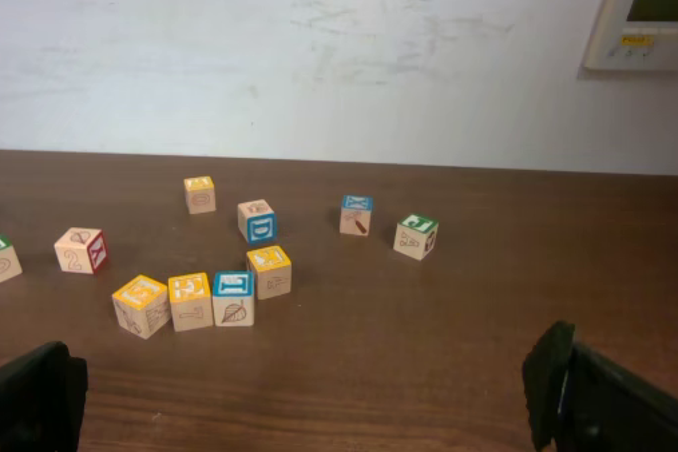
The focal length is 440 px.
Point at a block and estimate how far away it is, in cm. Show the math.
Location: (139, 300)
Edge pixels: (119, 324), (166, 288)
Span in pixels = sqrt((166 - 119)^2 + (324 - 288)^2) = 59 px
Physical span: about 4.7 cm
Depth = focal length * physical span / span in pixels = 440 * 4.7 / 59 = 35.1 cm
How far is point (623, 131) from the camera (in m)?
0.590
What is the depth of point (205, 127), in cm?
62.3
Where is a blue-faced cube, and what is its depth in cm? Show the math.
Location: (256, 215)
Edge pixels: (238, 226), (276, 218)
Span in pixels = sqrt((276 - 238)^2 + (226 - 218)^2) = 39 px
Physical span: about 4.0 cm
Depth = focal length * physical span / span in pixels = 440 * 4.0 / 39 = 45.1 cm
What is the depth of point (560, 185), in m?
0.578
